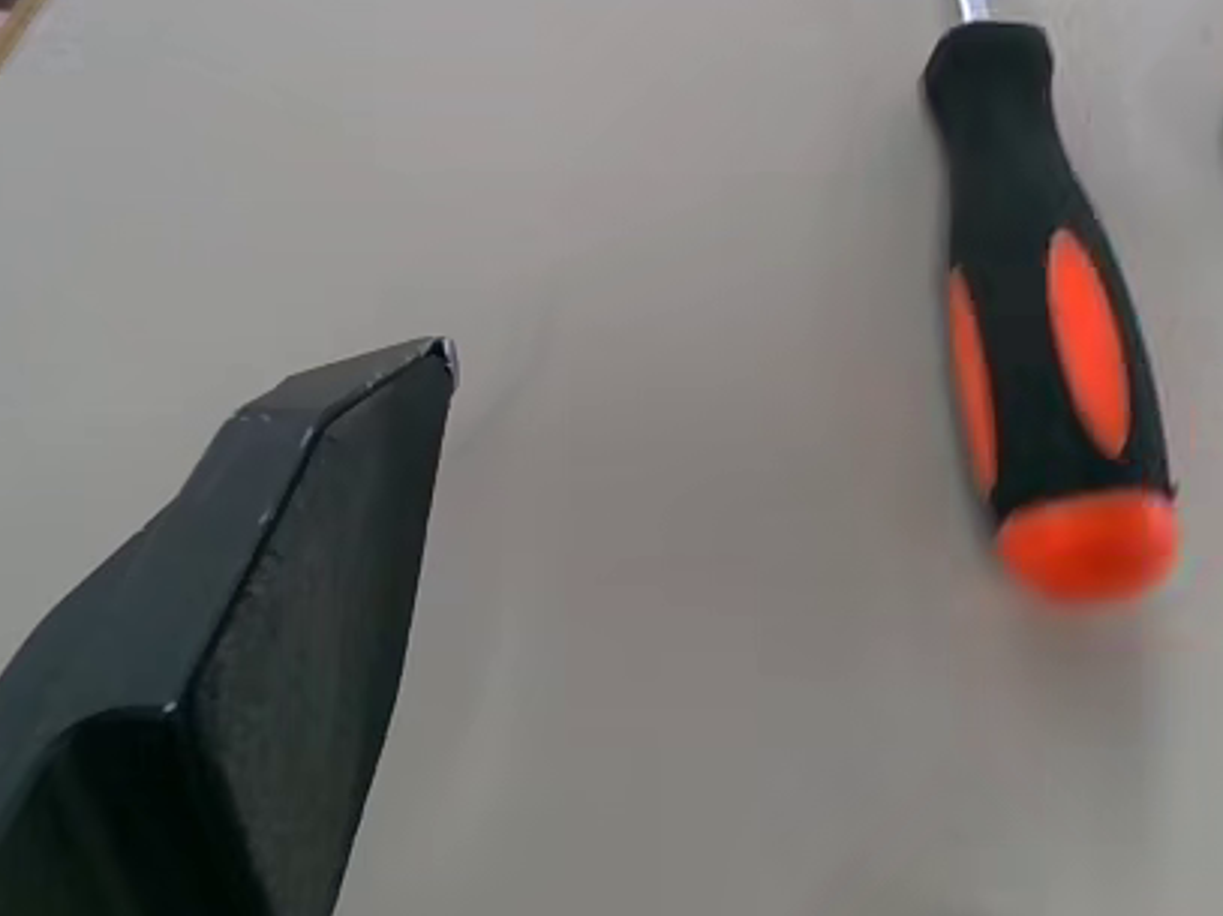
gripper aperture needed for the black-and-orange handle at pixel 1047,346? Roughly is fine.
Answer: 0.02 metres.
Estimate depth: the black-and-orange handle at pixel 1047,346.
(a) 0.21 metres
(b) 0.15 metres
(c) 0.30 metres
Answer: b
